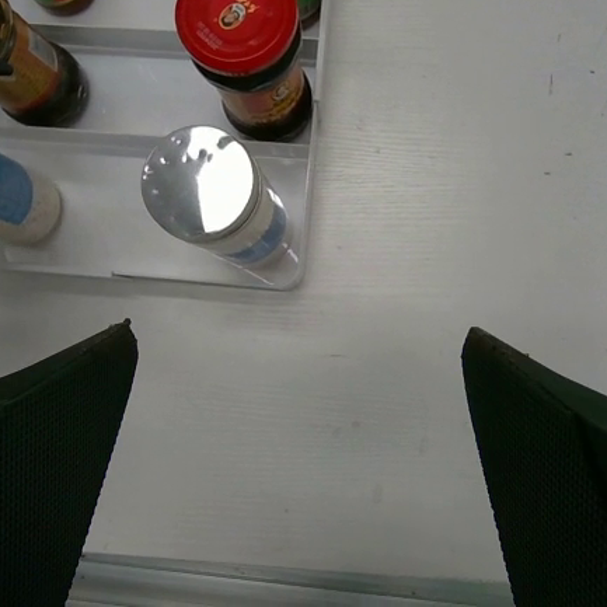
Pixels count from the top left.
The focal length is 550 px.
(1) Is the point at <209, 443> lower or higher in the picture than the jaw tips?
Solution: lower
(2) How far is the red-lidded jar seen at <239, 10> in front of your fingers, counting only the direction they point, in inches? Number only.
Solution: 8.4
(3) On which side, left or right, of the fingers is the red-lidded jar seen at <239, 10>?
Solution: left
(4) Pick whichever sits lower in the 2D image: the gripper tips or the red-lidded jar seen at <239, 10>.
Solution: the gripper tips
